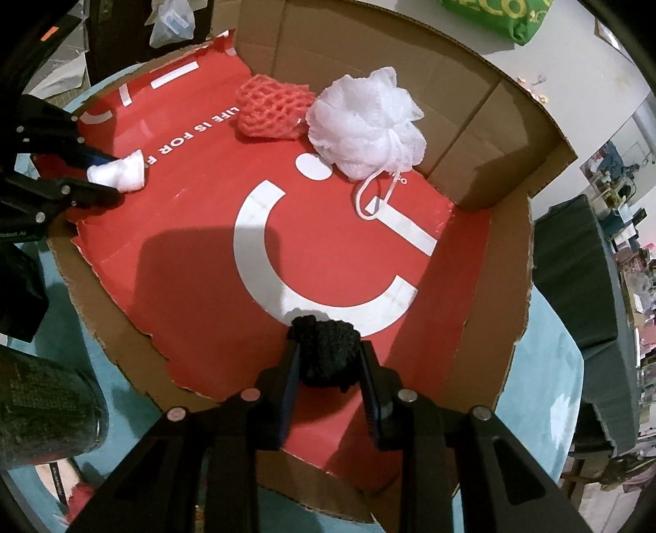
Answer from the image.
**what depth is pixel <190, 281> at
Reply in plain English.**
Pixel <190, 281> has a depth from the camera of 13.3 centimeters.

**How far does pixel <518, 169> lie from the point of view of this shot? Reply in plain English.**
From where the picture was taken, pixel <518, 169> is about 15.3 centimeters away.

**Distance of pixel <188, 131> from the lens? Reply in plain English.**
From where the picture was taken, pixel <188, 131> is about 17.8 centimeters away.

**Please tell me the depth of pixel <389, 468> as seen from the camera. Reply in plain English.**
Relative to the camera, pixel <389, 468> sits at a depth of 10.5 centimeters.

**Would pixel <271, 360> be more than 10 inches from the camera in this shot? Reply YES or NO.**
NO.

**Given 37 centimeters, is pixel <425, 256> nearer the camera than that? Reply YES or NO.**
YES.

